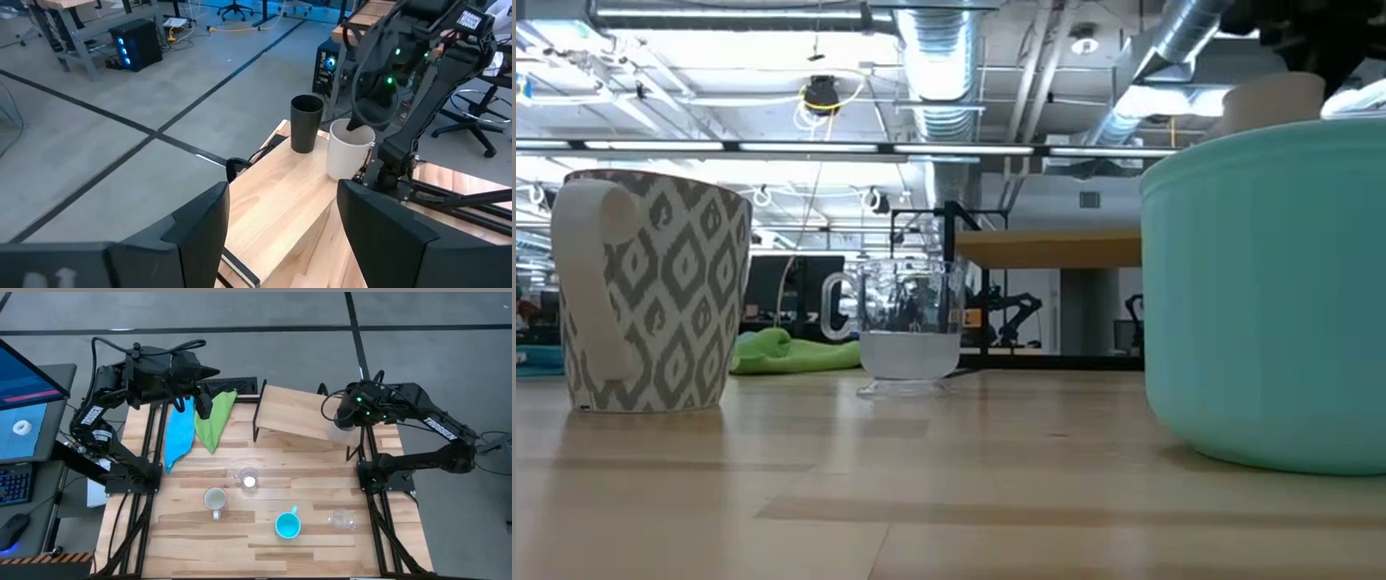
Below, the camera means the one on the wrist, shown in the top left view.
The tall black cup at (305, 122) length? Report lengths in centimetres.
14.4 centimetres
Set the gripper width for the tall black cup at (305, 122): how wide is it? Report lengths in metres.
0.066 metres
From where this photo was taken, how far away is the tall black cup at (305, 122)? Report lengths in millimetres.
586 millimetres
